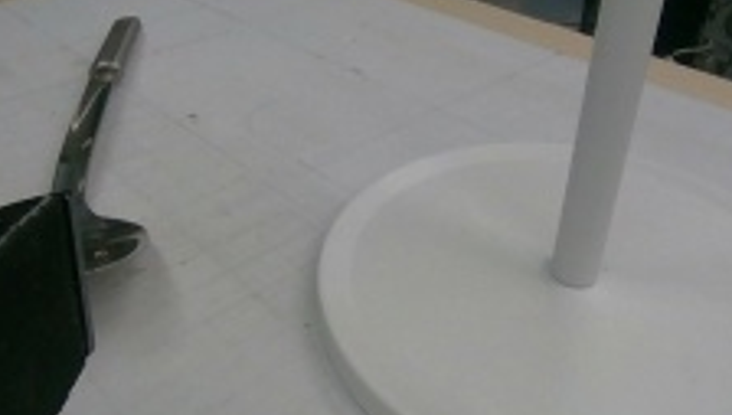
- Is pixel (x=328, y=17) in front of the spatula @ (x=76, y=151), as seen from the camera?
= No
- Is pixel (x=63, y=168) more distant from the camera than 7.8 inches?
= Yes
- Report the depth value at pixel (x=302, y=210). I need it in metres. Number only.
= 0.343
